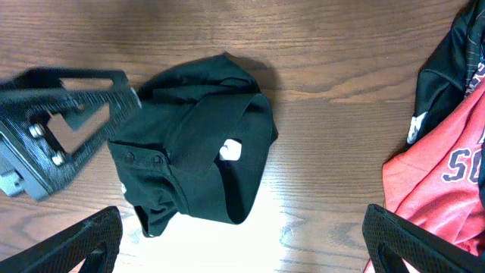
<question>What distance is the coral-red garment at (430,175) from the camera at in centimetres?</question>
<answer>Approx. 33.3 cm.</answer>
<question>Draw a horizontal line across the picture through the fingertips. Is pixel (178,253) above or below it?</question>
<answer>Below.</answer>
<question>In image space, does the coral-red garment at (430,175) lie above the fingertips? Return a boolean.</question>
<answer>True.</answer>
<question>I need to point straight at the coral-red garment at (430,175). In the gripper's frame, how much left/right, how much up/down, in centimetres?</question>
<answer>Right by 25.8 cm / down by 11.7 cm.</answer>
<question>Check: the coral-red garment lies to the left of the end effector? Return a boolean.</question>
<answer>False</answer>
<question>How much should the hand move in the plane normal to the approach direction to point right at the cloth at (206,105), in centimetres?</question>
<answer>Left by 4.3 cm / down by 2.3 cm.</answer>
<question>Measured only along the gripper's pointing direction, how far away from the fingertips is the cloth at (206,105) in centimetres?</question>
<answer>Approx. 22.3 cm.</answer>
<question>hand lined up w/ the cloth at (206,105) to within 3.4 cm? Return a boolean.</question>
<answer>False</answer>
